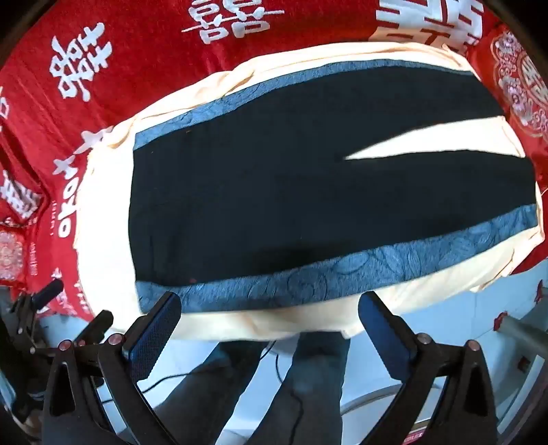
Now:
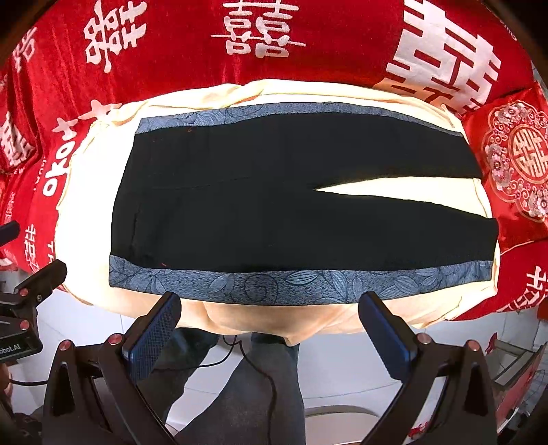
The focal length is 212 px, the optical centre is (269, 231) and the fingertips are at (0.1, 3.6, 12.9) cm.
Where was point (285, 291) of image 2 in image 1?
[334, 282]
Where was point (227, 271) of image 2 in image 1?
[264, 274]
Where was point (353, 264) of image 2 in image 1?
[401, 237]
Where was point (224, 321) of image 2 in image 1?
[273, 326]
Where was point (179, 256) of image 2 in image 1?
[205, 267]
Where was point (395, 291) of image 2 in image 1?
[453, 257]
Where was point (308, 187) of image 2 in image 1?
[336, 158]
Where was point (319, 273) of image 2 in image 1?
[369, 254]
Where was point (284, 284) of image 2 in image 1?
[333, 275]
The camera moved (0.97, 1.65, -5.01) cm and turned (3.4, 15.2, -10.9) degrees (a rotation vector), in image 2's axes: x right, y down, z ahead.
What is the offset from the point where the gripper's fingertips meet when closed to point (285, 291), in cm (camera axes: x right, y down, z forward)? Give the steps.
In image 1: (334, 282)
Lens distortion: too large to triangulate
Depth by eye ≈ 29.8 cm
Right of the camera ≈ 2.2 cm
Down from the camera ≈ 8.6 cm
Offset = (right, down, depth) - fingertips = (2.2, 8.6, 29.8) - (0.1, 3.6, 12.9) = (2.1, 5.0, 16.9) cm
Between the fingers? no
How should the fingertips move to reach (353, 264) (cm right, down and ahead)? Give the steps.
In image 1: (401, 237)
Lens distortion: too large to triangulate
Depth by eye ≈ 29.1 cm
Right of the camera ≈ 12.3 cm
Down from the camera ≈ 4.7 cm
Offset = (right, down, depth) - fingertips = (12.3, 4.7, 29.1) - (0.1, 3.6, 12.9) = (12.2, 1.1, 16.2) cm
Between the fingers? no
